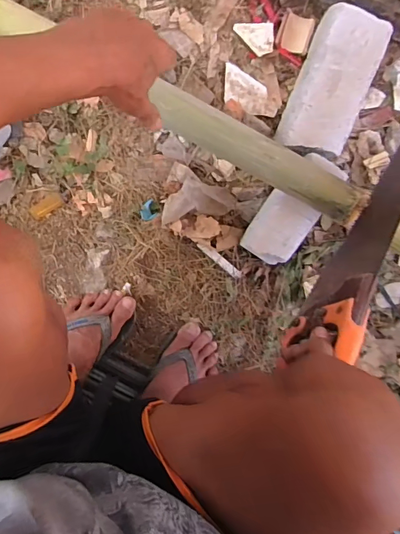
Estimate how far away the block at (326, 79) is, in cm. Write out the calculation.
Endpoints: (362, 8), (306, 148)
Actual size ≈ 24.2 cm
Size in the image = √((362 − 306)² + (148 − 8)²) = 151 px
Focal length ≈ 410 px
Distance from the camera = focal length × actual size / size in the image = 410 × 24.2 / 151 = 65.7 cm
